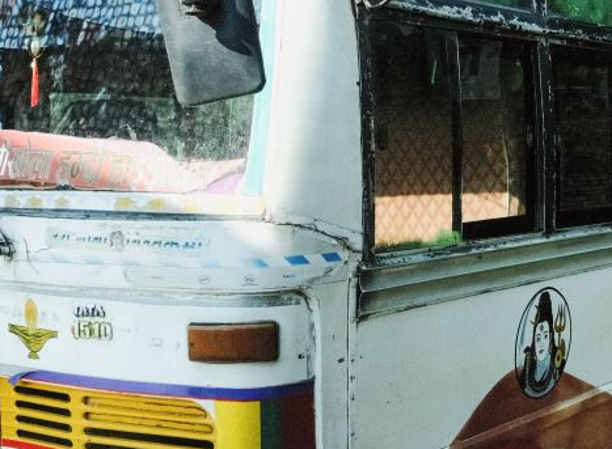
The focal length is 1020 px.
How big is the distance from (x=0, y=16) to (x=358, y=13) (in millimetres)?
1013

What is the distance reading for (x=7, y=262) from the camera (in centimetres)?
252

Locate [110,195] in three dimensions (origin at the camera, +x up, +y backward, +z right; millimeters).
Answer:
(70, -2471, -470)

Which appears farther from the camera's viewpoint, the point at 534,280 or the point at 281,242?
the point at 534,280

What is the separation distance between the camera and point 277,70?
2.38 metres

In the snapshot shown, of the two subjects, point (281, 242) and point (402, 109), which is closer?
point (281, 242)

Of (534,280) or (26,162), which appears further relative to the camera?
(534,280)

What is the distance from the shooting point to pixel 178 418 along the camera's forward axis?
7.54ft

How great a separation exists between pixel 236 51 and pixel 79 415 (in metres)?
0.93

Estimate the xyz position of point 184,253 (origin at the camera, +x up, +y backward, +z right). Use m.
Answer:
(-0.06, -2.25, -0.27)

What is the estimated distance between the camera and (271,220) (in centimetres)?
228

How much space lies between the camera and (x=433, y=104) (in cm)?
277

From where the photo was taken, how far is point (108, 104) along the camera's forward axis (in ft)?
8.49

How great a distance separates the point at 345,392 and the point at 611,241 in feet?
4.97

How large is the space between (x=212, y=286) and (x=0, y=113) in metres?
0.91

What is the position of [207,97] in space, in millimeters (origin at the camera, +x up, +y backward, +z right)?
(273, -2196, -210)

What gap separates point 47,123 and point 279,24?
0.69 meters

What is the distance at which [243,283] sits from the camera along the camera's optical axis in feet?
7.29

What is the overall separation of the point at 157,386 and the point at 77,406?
0.79ft

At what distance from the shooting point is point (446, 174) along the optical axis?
9.19ft

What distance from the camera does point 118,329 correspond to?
235 centimetres
